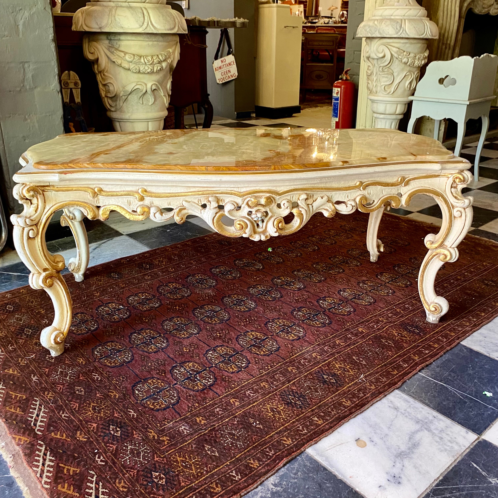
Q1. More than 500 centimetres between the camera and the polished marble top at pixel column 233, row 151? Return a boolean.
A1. False

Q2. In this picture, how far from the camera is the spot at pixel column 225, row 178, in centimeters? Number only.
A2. 191

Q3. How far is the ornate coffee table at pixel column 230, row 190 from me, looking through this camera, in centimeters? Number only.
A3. 195

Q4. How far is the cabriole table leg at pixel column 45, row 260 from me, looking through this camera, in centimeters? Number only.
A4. 198

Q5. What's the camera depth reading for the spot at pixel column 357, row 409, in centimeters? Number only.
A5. 187

